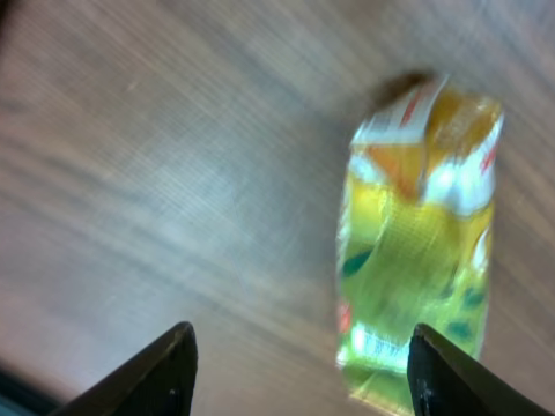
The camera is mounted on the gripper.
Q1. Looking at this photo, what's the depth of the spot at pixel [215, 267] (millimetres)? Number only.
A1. 206

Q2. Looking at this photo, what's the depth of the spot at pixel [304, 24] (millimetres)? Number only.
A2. 144

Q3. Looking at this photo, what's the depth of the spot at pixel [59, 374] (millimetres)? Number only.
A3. 282

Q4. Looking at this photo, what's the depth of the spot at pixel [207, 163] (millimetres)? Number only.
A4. 179

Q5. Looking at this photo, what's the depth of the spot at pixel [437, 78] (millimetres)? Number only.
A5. 141

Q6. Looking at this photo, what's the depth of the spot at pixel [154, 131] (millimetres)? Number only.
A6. 178

